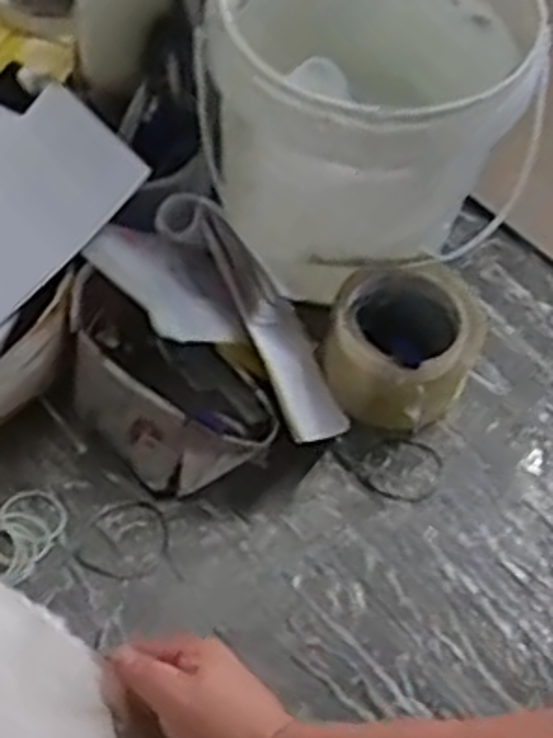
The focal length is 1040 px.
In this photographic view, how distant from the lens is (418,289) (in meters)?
0.761

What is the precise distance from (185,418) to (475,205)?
343mm

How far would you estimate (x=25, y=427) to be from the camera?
0.720 metres

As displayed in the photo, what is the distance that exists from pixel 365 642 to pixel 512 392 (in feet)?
0.767

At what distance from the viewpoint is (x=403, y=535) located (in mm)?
710

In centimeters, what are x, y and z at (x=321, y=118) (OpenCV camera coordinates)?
(2.6, -15.0, 66.4)

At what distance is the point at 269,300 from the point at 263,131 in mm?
108

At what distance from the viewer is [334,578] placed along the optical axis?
680mm

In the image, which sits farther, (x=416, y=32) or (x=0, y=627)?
(x=416, y=32)

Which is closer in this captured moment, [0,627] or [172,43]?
[0,627]

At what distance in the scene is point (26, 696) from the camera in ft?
1.755

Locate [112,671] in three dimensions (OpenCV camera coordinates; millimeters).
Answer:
(-90, 166, 550)

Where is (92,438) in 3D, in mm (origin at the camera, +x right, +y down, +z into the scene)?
(-130, 49, 724)

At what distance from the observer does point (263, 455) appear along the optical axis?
27.12 inches

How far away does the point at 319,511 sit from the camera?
0.711 metres

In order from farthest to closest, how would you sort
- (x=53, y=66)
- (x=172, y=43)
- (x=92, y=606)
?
(x=53, y=66) → (x=172, y=43) → (x=92, y=606)

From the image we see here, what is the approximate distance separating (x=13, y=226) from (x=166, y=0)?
19.1 centimetres

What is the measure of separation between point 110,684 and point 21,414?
0.809 ft

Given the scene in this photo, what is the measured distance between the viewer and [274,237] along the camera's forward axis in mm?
760

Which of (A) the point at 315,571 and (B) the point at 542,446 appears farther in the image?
(B) the point at 542,446

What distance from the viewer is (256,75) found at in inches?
26.43

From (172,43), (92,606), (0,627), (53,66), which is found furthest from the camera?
(53,66)

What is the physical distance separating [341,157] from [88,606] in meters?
0.328
